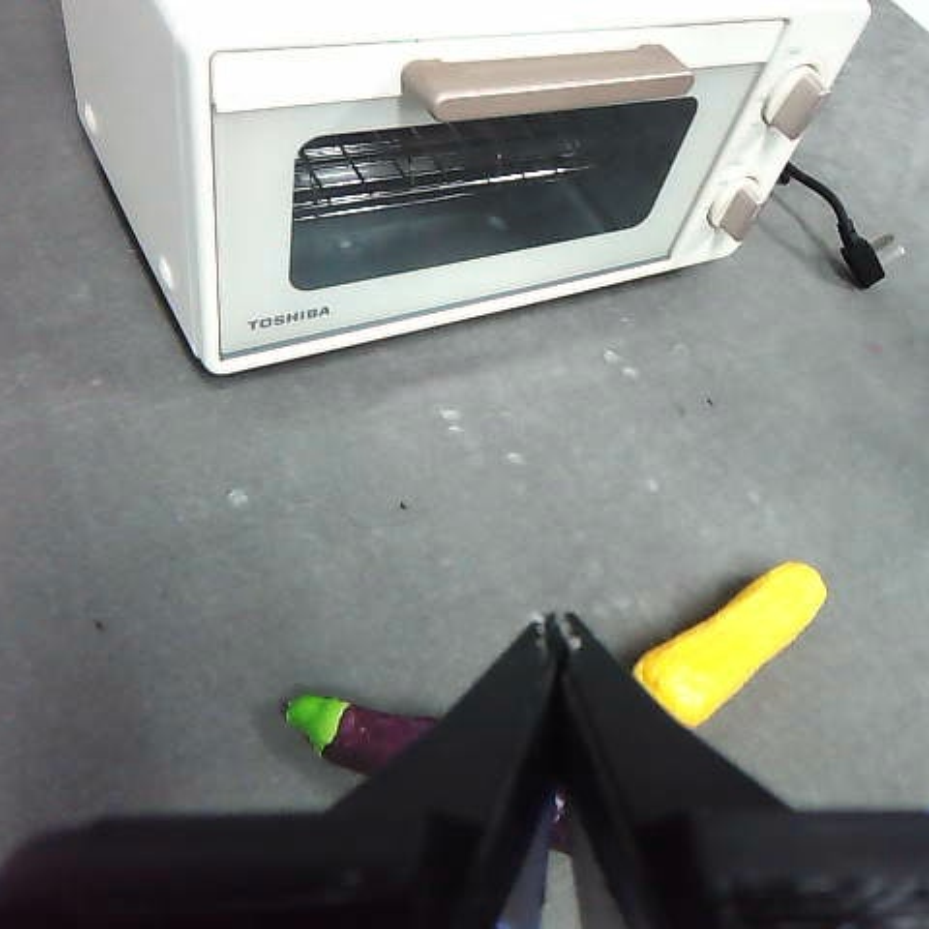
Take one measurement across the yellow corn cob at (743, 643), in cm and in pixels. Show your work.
Real span ≈ 3.3 cm
Edge pixels: (716, 613), (763, 665)
Span in the image = √((763 − 716)² + (665 − 613)²) = 70 px
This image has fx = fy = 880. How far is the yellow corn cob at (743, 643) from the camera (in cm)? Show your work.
Depth = focal length × real span ÷ span in the image = 880 × 3.3 ÷ 70 = 41.5 cm
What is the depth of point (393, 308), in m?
0.472
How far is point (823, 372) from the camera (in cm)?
61.3
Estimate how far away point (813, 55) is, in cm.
48.7
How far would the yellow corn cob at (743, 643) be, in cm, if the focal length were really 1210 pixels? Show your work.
Depth = focal length × real span ÷ span in the image = 1210 × 3.3 ÷ 70 = 57.0 cm
